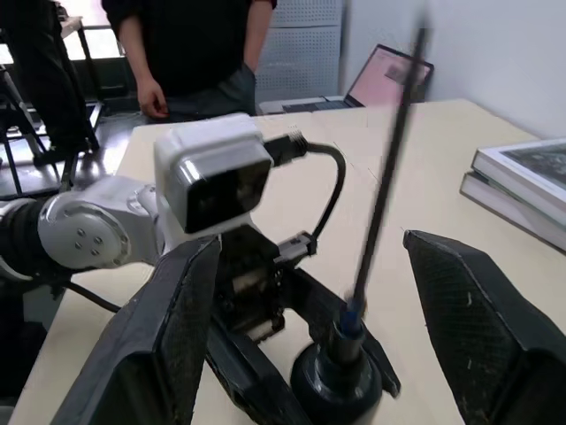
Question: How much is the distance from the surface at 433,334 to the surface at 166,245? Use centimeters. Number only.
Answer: 13.7

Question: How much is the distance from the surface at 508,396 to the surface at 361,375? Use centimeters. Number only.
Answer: 6.3

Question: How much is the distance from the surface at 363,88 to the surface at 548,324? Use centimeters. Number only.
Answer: 124.0

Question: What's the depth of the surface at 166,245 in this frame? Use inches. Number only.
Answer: 7.2

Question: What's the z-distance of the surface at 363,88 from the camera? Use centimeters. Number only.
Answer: 119.1

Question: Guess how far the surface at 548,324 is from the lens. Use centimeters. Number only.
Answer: 6.0

